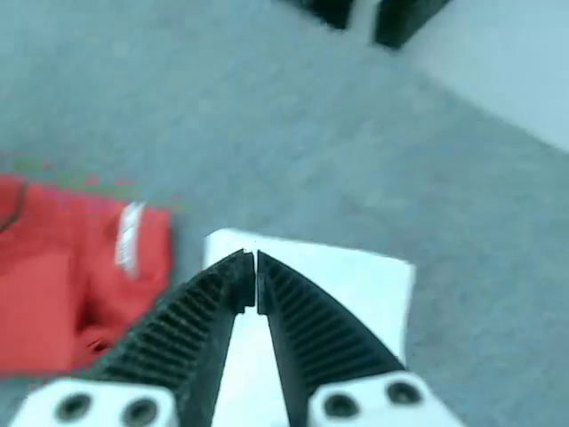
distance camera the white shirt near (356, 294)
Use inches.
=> 13.3
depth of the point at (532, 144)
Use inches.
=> 18.0
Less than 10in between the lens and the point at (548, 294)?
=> nope
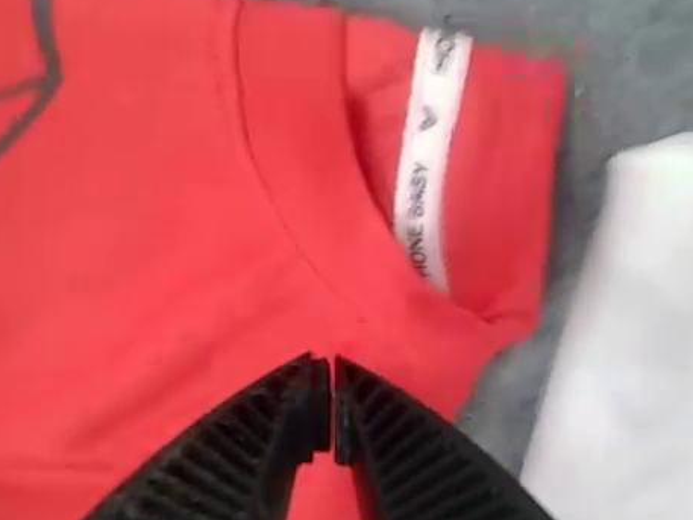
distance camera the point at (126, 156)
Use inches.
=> 6.3
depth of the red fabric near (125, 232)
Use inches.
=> 6.4
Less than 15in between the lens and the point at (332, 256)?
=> yep
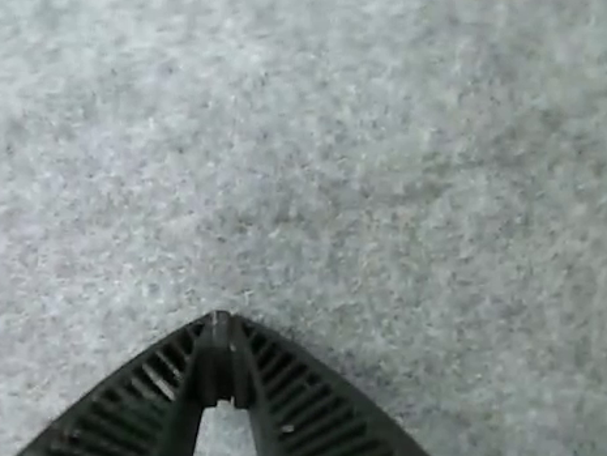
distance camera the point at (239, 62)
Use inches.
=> 4.9
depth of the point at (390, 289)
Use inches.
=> 4.9
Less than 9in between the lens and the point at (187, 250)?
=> yep
